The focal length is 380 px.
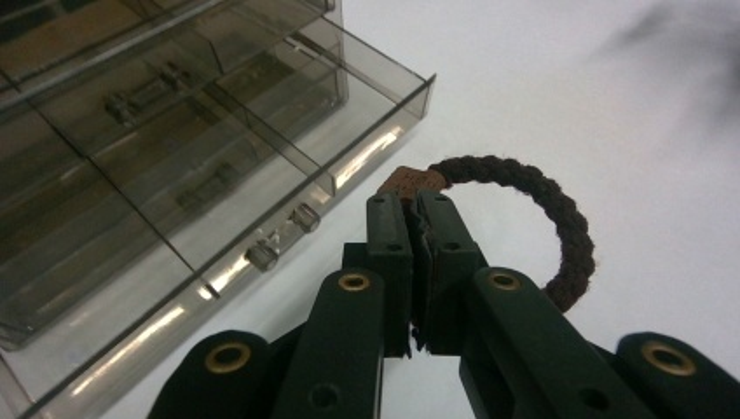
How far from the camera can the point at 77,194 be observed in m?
0.160

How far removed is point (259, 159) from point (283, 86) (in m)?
0.048

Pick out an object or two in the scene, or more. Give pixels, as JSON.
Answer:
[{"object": "ring", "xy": [562, 227]}]

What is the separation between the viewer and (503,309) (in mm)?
64

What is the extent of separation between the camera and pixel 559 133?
259 mm

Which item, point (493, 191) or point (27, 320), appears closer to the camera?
point (27, 320)

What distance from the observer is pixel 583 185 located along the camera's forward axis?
0.774 ft

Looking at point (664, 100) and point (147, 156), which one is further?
point (664, 100)

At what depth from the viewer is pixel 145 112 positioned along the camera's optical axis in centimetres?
15.9

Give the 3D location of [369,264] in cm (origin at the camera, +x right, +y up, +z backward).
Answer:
(0.0, -1.2, -8.0)

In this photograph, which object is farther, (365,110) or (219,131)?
(365,110)

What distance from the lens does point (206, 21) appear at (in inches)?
6.34

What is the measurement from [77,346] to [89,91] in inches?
4.92

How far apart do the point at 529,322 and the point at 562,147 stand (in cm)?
22.6

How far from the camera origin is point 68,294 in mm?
186

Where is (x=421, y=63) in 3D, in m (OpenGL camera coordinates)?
(0.042, 0.115, -0.299)

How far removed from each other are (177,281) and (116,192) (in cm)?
5.7

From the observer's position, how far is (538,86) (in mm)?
285
